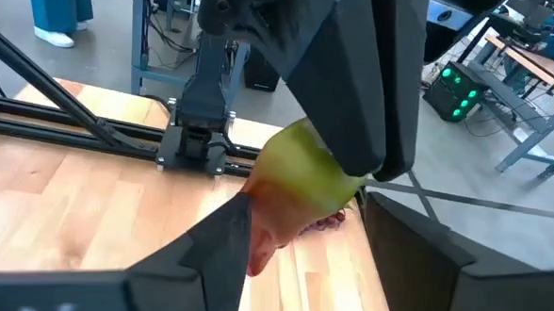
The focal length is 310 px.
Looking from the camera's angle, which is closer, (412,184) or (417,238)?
(417,238)

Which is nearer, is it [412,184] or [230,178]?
[230,178]

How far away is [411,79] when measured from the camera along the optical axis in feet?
0.264

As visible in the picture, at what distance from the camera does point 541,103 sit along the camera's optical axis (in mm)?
3192

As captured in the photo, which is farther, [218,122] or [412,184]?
[412,184]

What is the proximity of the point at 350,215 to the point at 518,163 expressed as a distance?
133.26 inches

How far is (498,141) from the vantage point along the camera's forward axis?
11.060 feet

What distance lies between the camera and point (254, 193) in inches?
4.10

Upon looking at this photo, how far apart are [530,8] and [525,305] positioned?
13.766 ft

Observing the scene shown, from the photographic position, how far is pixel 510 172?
2901mm

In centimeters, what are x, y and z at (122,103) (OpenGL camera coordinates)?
(-33.4, 11.3, -66.4)

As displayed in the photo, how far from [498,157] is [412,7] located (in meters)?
3.739

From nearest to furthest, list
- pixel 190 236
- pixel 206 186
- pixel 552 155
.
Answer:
1. pixel 190 236
2. pixel 206 186
3. pixel 552 155

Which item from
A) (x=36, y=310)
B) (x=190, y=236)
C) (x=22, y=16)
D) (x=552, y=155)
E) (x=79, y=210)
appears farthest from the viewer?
(x=552, y=155)

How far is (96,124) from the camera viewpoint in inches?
20.40

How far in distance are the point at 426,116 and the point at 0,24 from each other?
3.739 meters

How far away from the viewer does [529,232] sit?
225.1 cm

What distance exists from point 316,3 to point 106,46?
2.691m

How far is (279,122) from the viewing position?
236.6cm

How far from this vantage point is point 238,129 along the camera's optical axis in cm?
73.3

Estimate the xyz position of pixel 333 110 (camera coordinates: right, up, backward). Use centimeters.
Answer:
(1.5, 1.2, -8.0)

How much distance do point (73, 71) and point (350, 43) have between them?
7.820 feet

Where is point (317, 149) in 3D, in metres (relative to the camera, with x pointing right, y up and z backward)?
(0.012, 0.002, -0.090)
